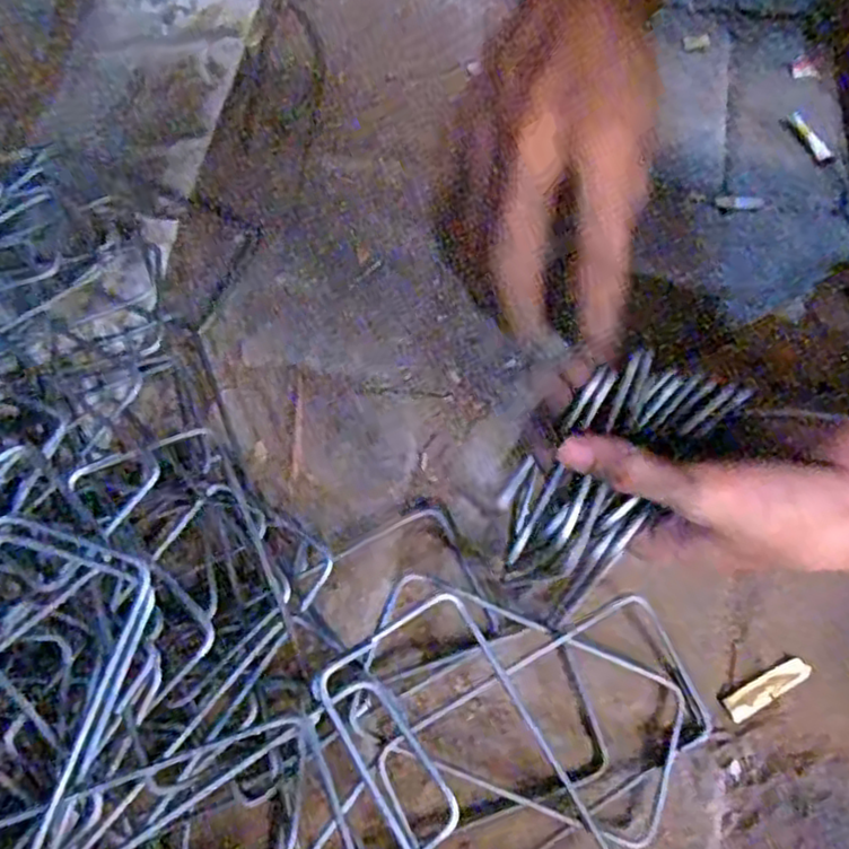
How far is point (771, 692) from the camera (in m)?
0.496
